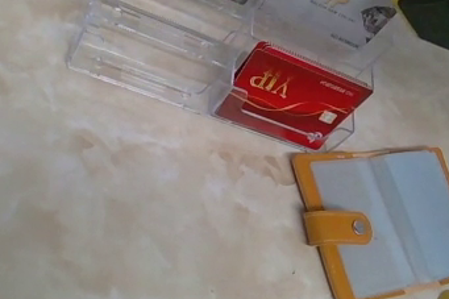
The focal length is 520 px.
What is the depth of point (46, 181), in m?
0.277
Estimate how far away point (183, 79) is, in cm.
35.2
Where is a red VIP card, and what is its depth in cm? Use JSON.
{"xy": [296, 90], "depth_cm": 33.8}
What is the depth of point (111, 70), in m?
0.329
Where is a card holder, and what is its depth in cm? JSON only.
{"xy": [390, 224], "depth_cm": 36.2}
